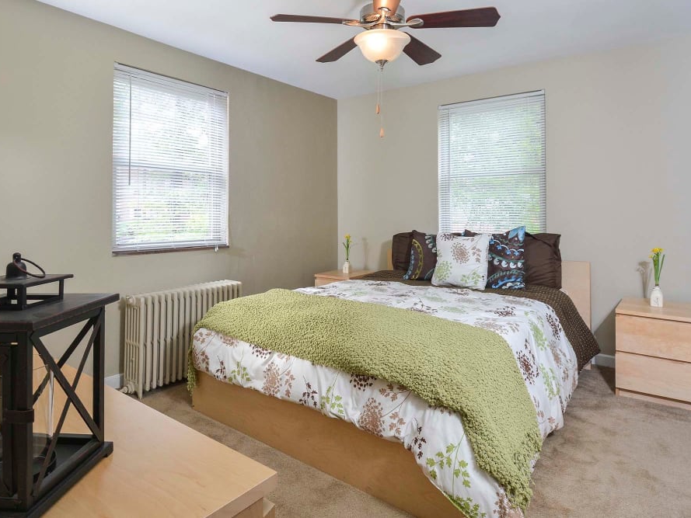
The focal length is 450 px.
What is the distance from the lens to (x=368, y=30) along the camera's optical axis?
2.25 metres

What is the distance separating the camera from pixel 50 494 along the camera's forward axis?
0.61 m

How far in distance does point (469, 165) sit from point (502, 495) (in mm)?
3146

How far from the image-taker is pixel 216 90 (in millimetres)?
3673

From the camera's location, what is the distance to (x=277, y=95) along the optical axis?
4227 mm

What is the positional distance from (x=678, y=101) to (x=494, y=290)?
74.6 inches

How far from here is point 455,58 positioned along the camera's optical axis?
11.9ft

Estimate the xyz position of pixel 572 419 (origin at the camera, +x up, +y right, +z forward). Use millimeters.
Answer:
(-939, 1324, 2627)

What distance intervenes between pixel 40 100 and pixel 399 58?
8.44ft

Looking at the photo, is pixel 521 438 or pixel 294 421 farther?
pixel 294 421

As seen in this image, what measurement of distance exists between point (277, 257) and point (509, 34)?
2650 mm

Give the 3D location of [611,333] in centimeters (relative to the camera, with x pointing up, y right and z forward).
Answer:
(-59, 211, 358)

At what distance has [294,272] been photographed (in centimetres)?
451

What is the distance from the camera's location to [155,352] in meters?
3.03

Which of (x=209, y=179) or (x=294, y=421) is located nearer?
(x=294, y=421)

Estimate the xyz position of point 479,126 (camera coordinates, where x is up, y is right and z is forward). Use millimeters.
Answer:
(1195, 1207, 4034)

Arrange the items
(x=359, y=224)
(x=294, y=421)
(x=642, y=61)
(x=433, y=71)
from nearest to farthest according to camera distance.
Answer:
(x=294, y=421)
(x=642, y=61)
(x=433, y=71)
(x=359, y=224)

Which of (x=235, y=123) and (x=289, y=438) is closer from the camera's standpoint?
(x=289, y=438)

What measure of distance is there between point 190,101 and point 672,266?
3.85 m

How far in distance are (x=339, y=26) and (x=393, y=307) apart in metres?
1.96

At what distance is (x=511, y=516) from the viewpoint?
148 centimetres

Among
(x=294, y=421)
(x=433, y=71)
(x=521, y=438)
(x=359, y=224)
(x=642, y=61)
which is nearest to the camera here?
(x=521, y=438)

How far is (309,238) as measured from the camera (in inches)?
184
